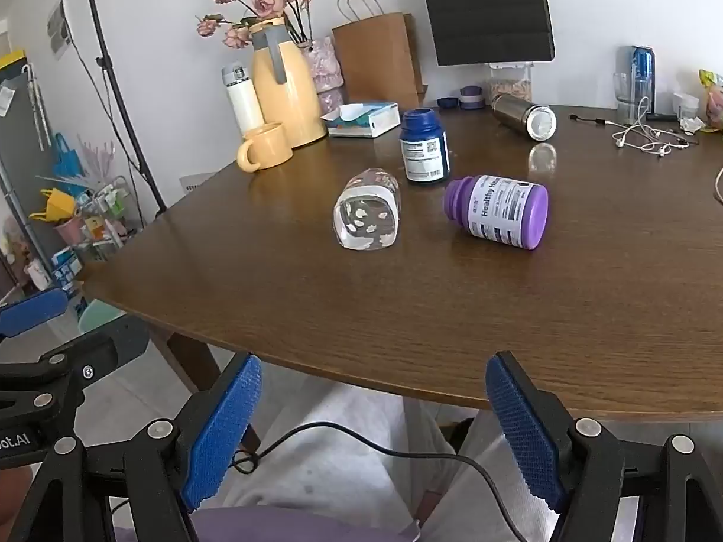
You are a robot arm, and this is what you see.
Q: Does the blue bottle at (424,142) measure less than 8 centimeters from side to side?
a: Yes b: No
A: a
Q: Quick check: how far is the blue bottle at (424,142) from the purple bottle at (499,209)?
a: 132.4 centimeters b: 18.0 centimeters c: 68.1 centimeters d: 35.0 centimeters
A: b
